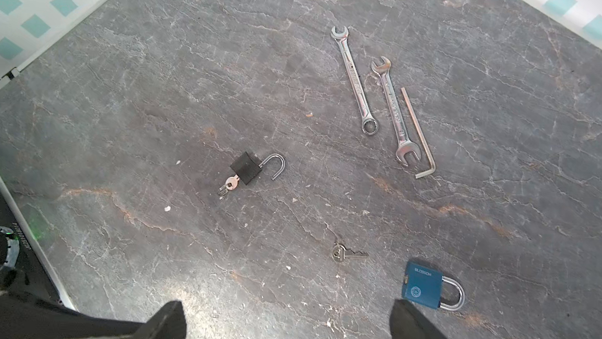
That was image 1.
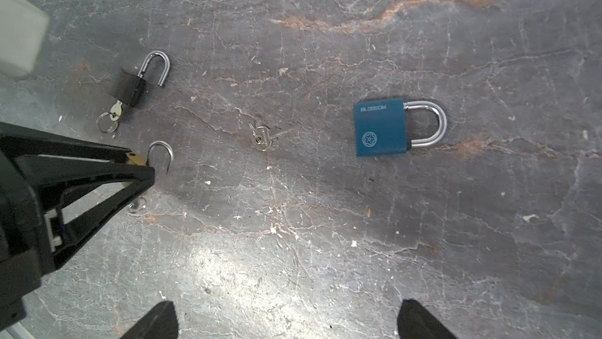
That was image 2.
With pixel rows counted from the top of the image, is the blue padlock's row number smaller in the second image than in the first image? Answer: Yes
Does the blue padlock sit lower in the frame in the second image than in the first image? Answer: No
